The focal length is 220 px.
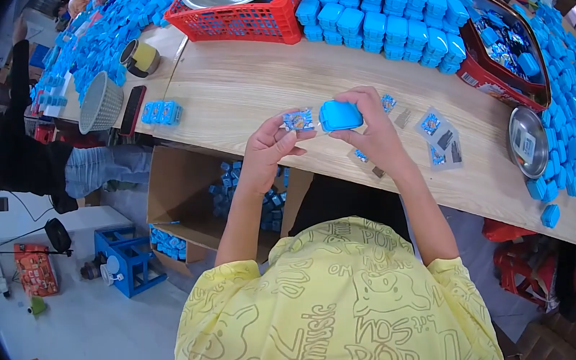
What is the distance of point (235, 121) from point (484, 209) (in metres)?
0.585

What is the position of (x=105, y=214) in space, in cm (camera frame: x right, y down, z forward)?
(-135.0, 24.8, 120.7)

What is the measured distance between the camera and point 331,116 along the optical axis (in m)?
0.293

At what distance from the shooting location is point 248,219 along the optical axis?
36.1 centimetres

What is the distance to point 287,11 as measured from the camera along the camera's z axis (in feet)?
1.149

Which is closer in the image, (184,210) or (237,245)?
(237,245)

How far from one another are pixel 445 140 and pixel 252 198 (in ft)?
1.279

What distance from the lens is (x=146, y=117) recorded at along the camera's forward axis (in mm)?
500

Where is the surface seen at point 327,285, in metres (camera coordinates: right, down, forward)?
(0.048, 0.132, 0.253)

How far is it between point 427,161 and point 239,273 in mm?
413

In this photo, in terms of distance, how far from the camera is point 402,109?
38.5 centimetres

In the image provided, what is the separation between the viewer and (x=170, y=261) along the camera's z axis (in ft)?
3.678

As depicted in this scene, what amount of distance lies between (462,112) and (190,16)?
0.686 meters

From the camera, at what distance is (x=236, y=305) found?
0.227m

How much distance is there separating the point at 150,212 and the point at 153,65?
0.594 metres

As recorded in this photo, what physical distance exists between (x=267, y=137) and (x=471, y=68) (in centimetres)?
45.8

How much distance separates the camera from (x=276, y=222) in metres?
1.071

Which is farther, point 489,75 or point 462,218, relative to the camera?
point 462,218

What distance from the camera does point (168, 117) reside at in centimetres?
47.3

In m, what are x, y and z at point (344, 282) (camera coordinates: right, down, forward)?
(0.073, 0.134, 0.258)
